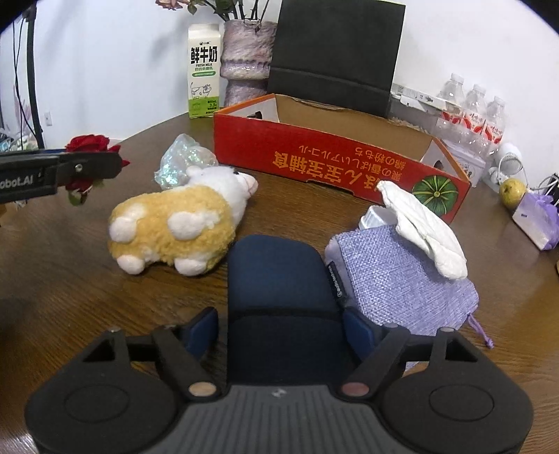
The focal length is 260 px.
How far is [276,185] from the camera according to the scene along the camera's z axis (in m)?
0.304

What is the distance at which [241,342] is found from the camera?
11.8 centimetres

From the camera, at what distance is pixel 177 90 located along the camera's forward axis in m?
0.648

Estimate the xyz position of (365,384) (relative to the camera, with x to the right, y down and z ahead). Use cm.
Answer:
(2.2, 3.4, 5.8)

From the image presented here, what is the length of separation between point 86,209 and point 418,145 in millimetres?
548

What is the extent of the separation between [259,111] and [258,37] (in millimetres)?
212

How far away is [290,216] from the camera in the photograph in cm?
26.0

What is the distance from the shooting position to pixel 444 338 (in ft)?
0.247

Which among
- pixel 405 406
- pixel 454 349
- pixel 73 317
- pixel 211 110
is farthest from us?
pixel 211 110

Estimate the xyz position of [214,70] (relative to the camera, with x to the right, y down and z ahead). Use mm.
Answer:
(-146, -402, 458)

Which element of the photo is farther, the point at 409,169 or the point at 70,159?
the point at 409,169

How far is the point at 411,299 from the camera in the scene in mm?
149

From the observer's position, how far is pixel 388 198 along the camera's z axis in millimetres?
160

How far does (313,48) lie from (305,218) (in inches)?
15.89

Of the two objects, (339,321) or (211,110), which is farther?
(211,110)

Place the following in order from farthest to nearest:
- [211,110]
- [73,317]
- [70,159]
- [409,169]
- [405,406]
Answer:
[211,110] > [409,169] > [73,317] > [70,159] > [405,406]

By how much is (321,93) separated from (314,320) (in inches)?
19.44

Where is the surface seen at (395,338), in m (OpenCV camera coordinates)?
(0.041, 0.031, 0.083)

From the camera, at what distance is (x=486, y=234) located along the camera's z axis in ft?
0.973

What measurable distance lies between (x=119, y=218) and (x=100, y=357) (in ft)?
0.374

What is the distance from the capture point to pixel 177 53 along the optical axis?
0.563m

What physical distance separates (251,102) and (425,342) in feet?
1.347

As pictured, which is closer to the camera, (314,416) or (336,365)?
(314,416)
